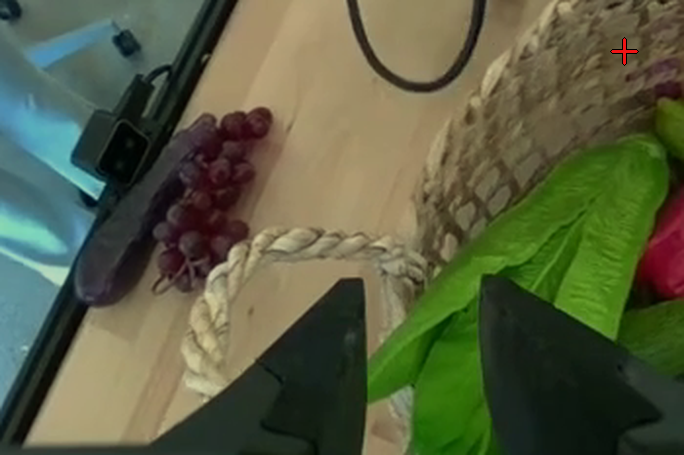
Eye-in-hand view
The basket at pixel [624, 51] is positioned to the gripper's right.
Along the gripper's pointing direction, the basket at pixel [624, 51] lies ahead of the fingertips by 23.7 cm.
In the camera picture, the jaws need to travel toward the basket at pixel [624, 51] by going up.
